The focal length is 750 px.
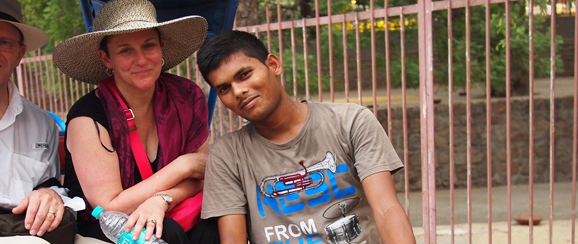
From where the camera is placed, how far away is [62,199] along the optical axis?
275 centimetres

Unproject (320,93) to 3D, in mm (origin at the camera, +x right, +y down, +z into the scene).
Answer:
(227, -202, 5415)

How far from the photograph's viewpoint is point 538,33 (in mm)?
12443

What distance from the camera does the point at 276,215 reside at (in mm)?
2540

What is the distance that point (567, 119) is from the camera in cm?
1318

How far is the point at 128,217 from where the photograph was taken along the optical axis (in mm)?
2622

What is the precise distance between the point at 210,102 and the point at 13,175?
99 cm

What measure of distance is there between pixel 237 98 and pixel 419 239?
20.0 ft

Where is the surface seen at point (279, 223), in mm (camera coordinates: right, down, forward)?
(-33, 346, 2536)

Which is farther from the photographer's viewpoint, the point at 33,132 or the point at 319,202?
the point at 33,132

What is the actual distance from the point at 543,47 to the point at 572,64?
1011 cm

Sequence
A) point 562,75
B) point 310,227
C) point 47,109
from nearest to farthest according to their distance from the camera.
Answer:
point 310,227, point 47,109, point 562,75

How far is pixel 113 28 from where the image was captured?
2.78m

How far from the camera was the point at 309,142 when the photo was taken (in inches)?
102

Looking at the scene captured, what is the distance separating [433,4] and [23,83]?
21.6ft

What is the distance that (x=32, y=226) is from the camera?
2.52 m

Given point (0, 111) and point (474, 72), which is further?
point (474, 72)

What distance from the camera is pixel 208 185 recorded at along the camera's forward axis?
2.63 metres

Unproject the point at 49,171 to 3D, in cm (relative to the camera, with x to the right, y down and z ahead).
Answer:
(-100, 21, 306)

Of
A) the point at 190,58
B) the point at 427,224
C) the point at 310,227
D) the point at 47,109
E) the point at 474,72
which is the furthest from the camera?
the point at 474,72

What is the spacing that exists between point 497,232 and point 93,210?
720 cm

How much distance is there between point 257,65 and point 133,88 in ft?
1.94

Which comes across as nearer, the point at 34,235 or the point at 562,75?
the point at 34,235
